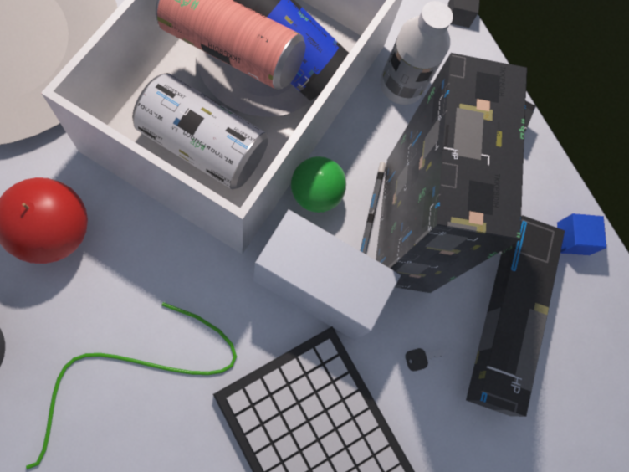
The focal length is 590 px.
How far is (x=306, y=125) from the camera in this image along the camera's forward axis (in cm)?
51.7

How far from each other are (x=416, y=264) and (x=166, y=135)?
0.268 meters

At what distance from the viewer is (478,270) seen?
0.626 meters

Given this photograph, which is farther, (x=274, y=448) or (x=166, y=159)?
(x=166, y=159)

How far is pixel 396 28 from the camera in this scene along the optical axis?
697 mm

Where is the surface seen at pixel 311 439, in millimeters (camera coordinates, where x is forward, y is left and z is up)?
(544, 3, -187)

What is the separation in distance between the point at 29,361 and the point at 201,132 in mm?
265

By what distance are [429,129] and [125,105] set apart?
1.094ft

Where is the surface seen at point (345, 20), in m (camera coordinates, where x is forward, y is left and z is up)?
(0.677, -0.036, 0.248)

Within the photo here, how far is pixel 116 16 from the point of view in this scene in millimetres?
523

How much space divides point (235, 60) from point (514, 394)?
1.324 feet

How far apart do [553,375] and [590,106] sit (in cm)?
61.4

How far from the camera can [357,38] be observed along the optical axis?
68.4 centimetres

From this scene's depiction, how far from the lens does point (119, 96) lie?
60.7 cm

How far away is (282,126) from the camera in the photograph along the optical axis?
0.642 metres

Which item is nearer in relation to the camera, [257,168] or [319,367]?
[319,367]

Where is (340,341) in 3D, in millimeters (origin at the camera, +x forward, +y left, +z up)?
(576, -26, -103)

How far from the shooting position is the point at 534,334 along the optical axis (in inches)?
22.67

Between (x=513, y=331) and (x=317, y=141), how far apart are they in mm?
278

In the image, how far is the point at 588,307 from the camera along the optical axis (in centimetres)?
63.0
